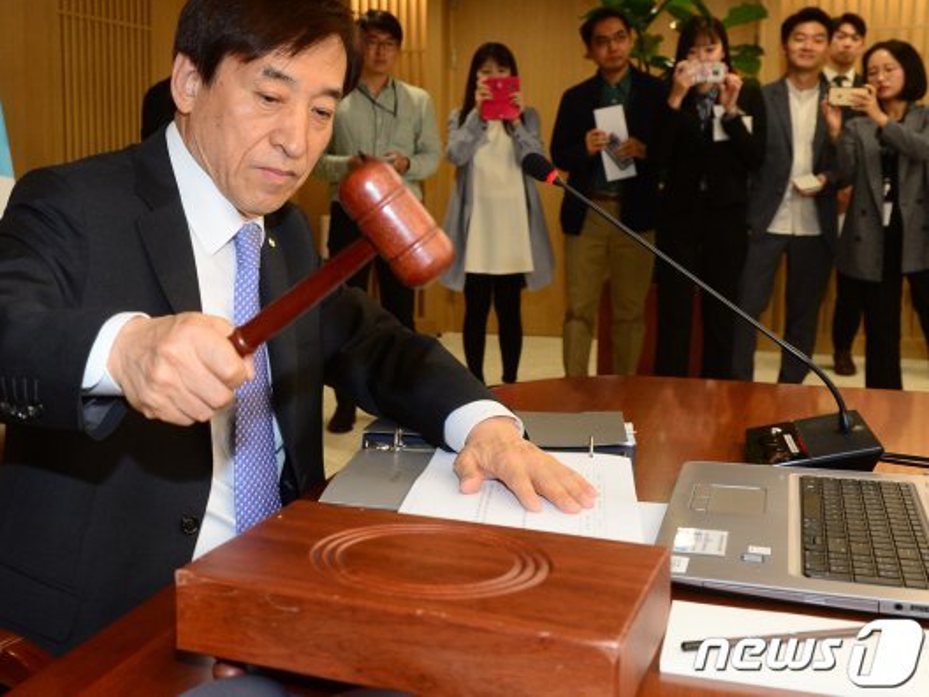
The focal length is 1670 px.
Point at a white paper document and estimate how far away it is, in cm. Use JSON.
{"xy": [549, 518], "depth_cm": 144.8}
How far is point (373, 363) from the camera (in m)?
1.844
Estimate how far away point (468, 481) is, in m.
1.546
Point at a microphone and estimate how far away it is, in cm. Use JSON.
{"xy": [773, 439], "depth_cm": 176.9}
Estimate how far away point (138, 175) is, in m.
1.690
